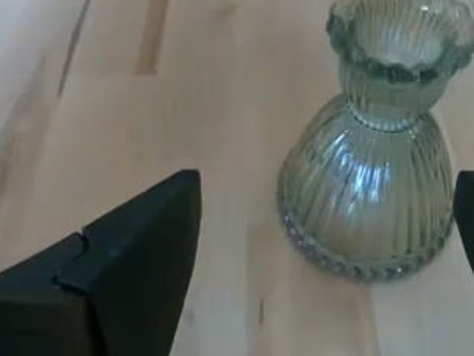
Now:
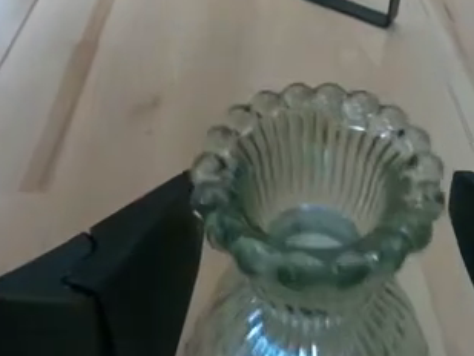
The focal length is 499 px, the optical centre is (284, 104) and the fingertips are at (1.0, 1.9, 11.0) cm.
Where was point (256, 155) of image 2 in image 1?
[360, 19]
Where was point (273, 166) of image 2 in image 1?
[371, 27]
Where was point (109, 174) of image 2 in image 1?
[203, 63]
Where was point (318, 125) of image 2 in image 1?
[398, 4]
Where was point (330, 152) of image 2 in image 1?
[405, 21]
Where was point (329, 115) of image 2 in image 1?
out of view
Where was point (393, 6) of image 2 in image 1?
out of view
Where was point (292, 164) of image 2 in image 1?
[381, 27]
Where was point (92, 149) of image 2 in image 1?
[186, 45]
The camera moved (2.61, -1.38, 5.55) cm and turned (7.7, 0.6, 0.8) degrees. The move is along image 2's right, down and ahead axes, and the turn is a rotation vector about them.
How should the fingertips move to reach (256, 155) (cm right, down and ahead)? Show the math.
Same point in image 1: (360, 19)
Lens distortion: small
Without the rotation = (360, 19) rotated by (-7.7, -0.6, -0.8) degrees = (353, 86)
Parallax in x = 353 - 256 = 97 px
Pixels from centre = 353 - 284 = 69 px
Depth = (focal length * move right - pixels from centre * move ahead) / parallax = (499 * 2.61 - 69 * 5.55) / 97 = (1302.39 - 382.95) / 97 = 919.44 / 97 = 9.5 cm
Right of the camera = (x - centre x) * depth / focal length = (256 - 284) * 9.5 / 499 = -0.5 cm
Down from the camera = (y - centre y) * depth / focal length = (155 - 104) * 9.5 / 499 = 1.0 cm
Offset = (right, down, depth) - fingertips = (-0.5, 1.0, 9.5) - (1.0, 1.9, 11.0) = (-1.5, -0.9, -1.5) cm
If I closed now, would that point be between the fingertips? maybe
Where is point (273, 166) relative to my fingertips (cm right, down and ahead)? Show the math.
Same point in image 1: (371, 27)
Lens distortion: small
Without the rotation = (371, 27) rotated by (-7.7, -0.6, -0.8) degrees = (364, 94)
Parallax in x = 364 - 273 = 91 px
Pixels from centre = 364 - 284 = 80 px
Depth = (focal length * move right - pixels from centre * move ahead) / parallax = (499 * 2.61 - 80 * 5.55) / 91 = (1302.39 - 444) / 91 = 858.39 / 91 = 9.4 cm
Right of the camera = (x - centre x) * depth / focal length = (273 - 284) * 9.4 / 499 = -0.2 cm
Down from the camera = (y - centre y) * depth / focal length = (166 - 104) * 9.4 / 499 = 1.2 cm
Offset = (right, down, depth) - fingertips = (-0.2, 1.2, 9.4) - (1.0, 1.9, 11.0) = (-1.2, -0.7, -1.6) cm
If I closed now, would that point be between the fingertips? maybe
